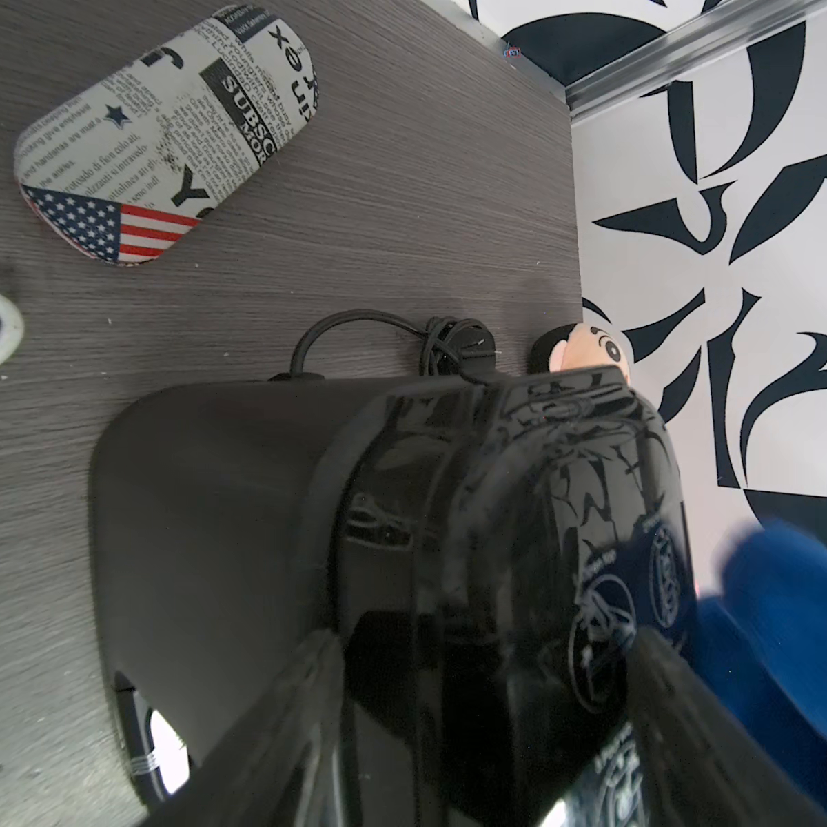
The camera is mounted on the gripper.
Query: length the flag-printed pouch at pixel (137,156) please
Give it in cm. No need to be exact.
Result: Lengthwise, the flag-printed pouch at pixel (137,156) comes in at around 16 cm.
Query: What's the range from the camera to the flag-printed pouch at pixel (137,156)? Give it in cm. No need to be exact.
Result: The distance from the camera to the flag-printed pouch at pixel (137,156) is 20 cm.
